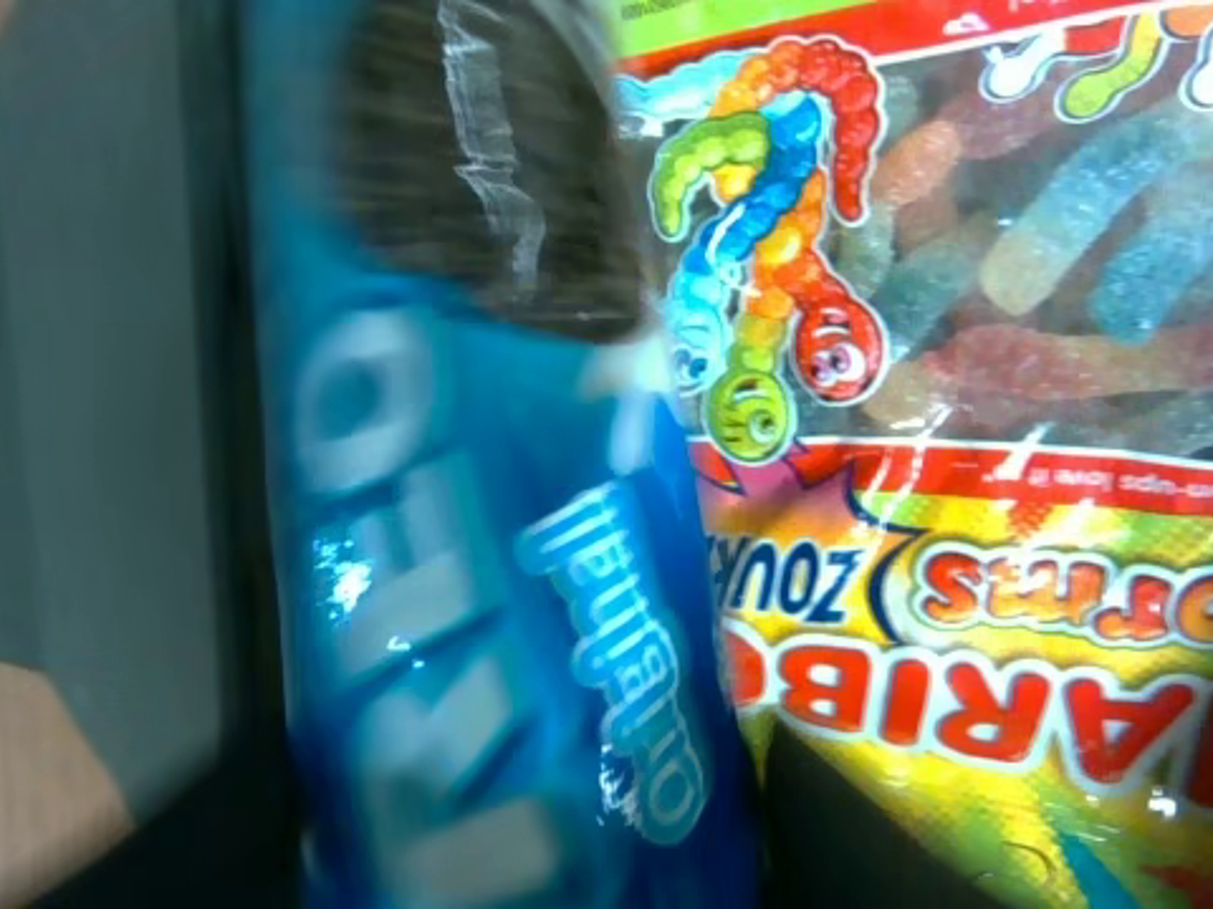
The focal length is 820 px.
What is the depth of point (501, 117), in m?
0.08
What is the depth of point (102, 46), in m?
0.23
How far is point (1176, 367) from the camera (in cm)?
12.3
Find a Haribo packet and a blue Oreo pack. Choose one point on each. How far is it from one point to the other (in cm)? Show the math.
Haribo packet: at (981, 193), depth ~ 13.2 cm
Blue Oreo pack: at (521, 756), depth ~ 7.2 cm
Offset in the image plane ~ 10.1 cm
Depth offset = 13.2 - 7.2 = 6.0 cm
Total distance = sqrt(offset in the image plane**2 + depth offset**2) = sqrt(10.1**2 + 6.0**2) = 11.7 cm
